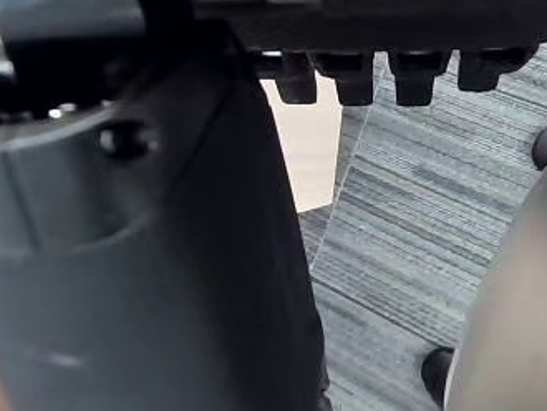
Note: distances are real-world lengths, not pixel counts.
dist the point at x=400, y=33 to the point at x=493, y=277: 7.1 cm
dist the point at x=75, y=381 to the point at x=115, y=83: 3.5 cm
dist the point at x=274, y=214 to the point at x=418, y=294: 58.7 cm
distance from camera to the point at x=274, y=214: 7.3 cm
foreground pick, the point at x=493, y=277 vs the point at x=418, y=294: The point at x=493, y=277
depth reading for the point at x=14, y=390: 6.9 cm
